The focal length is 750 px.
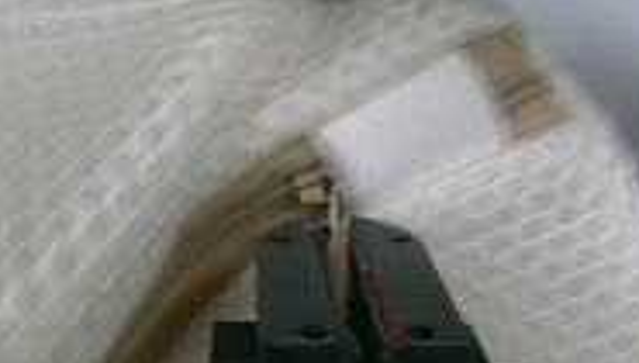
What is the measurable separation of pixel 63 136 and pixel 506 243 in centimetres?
9.0

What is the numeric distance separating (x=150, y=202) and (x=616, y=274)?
0.093 m

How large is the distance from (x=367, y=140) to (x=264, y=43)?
1.14 inches

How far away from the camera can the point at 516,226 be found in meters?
0.154

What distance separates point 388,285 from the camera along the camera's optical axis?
0.089 meters

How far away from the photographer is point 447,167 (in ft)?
0.509

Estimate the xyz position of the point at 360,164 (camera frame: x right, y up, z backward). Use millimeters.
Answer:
(8, 3, -153)

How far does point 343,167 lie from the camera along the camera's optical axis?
153mm

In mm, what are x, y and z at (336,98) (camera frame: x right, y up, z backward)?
(3, 17, -155)

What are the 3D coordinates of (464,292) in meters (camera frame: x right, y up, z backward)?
(0.028, -0.022, -0.148)

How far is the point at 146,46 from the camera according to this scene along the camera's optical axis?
15.4 centimetres

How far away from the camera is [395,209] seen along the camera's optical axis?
15.2cm

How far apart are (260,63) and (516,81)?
0.173 ft

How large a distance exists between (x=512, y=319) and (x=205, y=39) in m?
0.083

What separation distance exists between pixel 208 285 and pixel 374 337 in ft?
0.195

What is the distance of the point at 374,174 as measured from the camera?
0.502ft

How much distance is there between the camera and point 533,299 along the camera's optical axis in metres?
0.151

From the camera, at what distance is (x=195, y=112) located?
0.486ft
